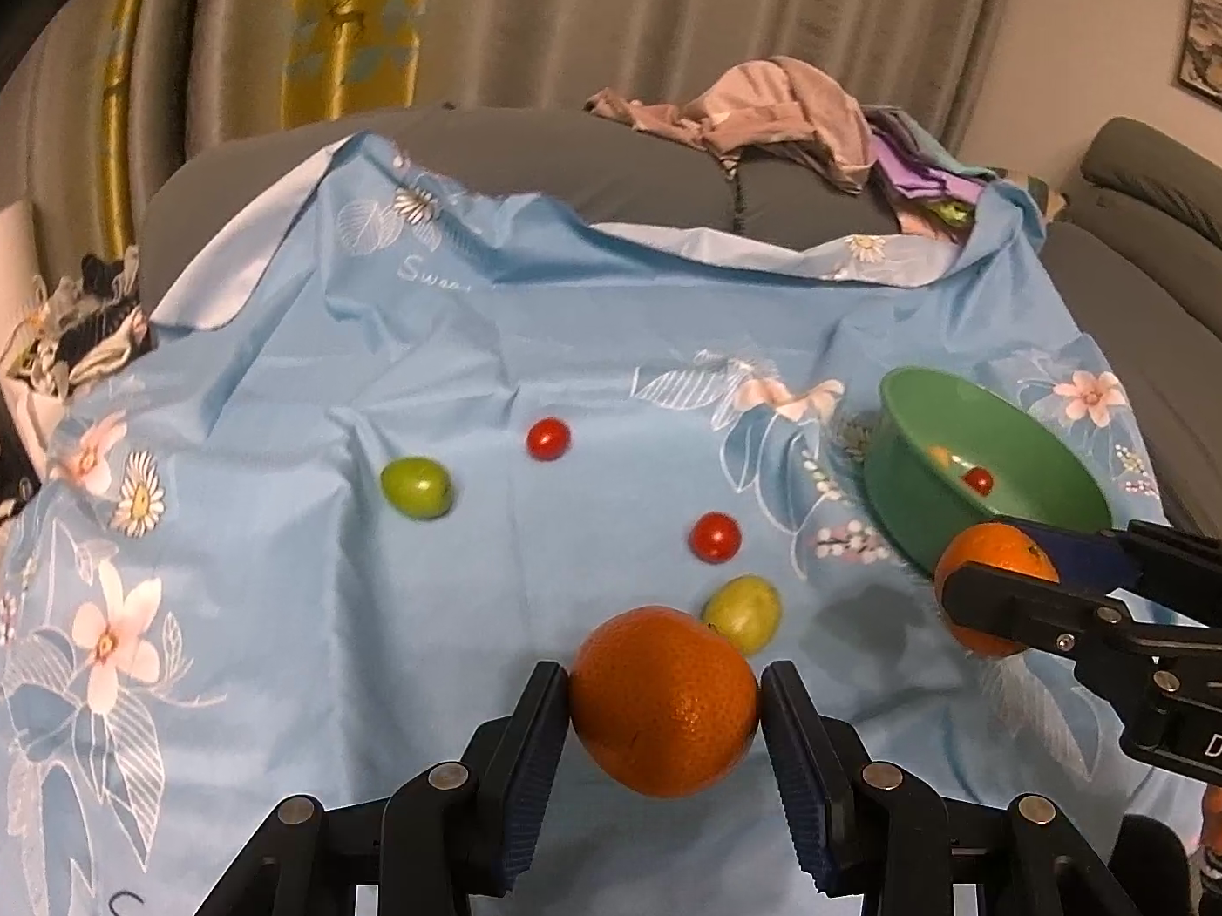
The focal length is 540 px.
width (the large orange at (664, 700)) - 4.1 cm
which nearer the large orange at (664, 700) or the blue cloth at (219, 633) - The large orange
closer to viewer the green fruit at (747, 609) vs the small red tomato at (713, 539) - The green fruit
